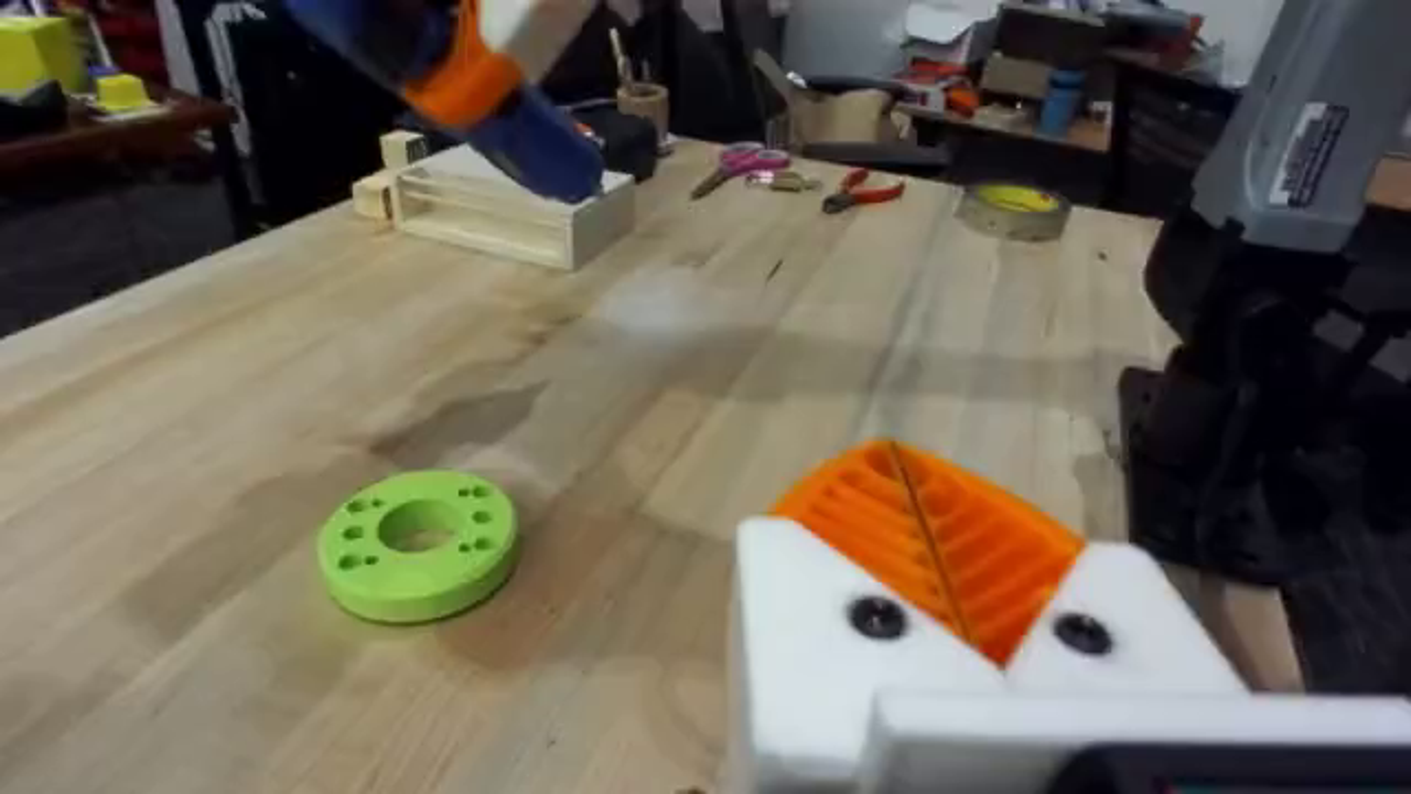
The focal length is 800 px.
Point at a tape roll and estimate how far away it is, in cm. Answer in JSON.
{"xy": [1021, 212], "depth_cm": 78.0}
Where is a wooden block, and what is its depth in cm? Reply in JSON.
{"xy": [457, 201], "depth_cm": 70.6}
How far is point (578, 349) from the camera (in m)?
0.561
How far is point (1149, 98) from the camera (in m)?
1.281
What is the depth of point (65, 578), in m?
0.363
